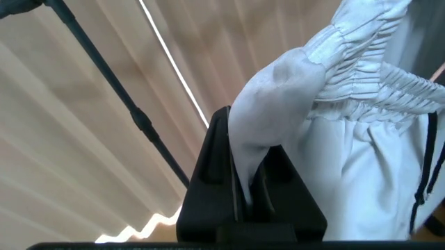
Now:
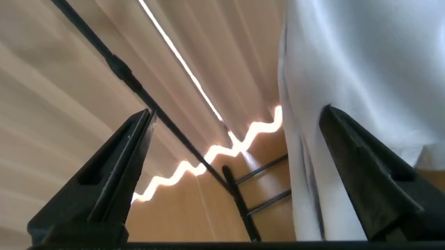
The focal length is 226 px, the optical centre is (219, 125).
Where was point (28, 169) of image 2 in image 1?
[36, 193]
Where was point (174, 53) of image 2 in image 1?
[193, 101]
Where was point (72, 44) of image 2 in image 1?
[102, 86]
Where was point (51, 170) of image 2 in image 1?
[57, 197]
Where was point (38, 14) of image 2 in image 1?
[78, 60]
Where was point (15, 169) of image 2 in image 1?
[24, 192]
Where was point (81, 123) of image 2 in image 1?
[95, 155]
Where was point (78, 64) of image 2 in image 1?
[104, 103]
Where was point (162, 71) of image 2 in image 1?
[179, 116]
